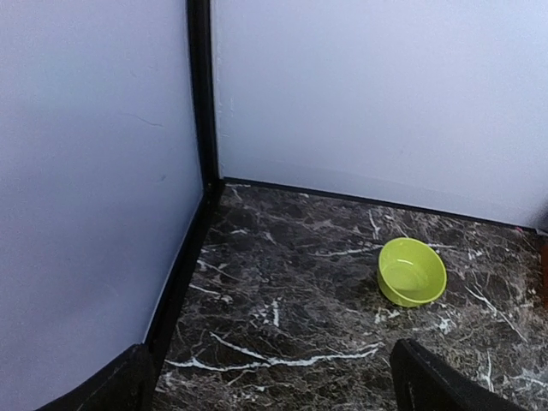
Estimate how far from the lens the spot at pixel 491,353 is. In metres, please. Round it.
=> about 0.33 metres
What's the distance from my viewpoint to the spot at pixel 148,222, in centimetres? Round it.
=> about 38 centimetres
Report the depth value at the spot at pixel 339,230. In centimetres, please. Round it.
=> about 50 centimetres
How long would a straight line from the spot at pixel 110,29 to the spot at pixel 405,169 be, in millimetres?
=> about 518 millimetres
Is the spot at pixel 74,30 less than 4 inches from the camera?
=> nope
